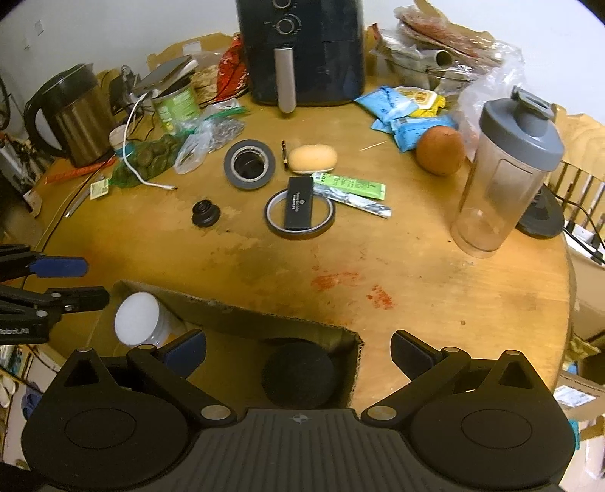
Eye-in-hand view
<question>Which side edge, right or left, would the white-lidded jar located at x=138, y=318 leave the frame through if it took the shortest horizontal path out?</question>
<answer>left</answer>
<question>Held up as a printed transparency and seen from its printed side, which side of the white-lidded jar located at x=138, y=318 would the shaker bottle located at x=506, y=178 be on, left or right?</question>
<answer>right</answer>
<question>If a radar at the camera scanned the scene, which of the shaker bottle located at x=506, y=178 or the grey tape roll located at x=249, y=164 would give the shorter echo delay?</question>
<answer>the shaker bottle</answer>
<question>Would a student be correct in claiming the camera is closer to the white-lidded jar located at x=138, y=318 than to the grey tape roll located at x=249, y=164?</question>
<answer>yes</answer>
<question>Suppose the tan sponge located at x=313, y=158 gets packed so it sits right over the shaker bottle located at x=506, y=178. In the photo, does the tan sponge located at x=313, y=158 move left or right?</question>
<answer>right</answer>
